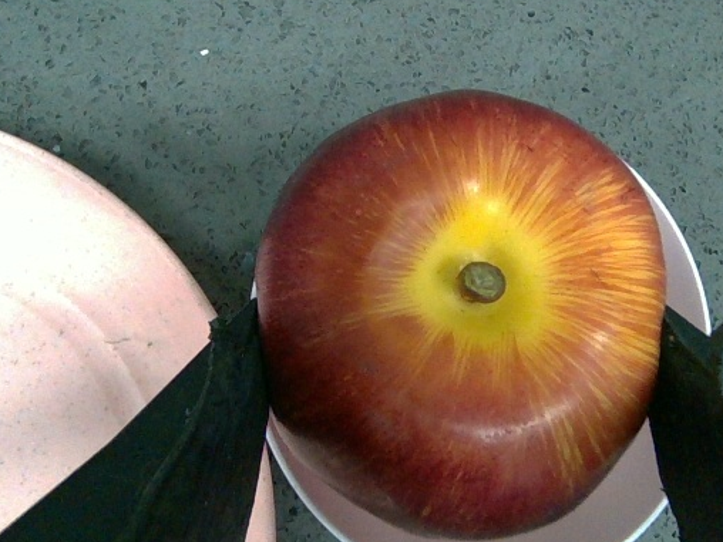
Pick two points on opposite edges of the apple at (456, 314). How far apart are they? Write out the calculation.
Real size ≈ 6.2 cm
Opposite edges: (259, 314), (662, 314)
Size in the image = 662 - 259 = 403 px
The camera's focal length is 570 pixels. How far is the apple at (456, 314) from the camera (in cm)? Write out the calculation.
Depth = focal length * real size / size in the image = 570 * 6.2 / 403 = 8.8 cm
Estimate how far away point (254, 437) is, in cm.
8.8
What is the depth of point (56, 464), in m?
0.148
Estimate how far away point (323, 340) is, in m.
0.082
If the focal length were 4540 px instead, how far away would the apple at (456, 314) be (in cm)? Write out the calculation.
Depth = focal length * real size / size in the image = 4540 * 6.2 / 403 = 69.8 cm
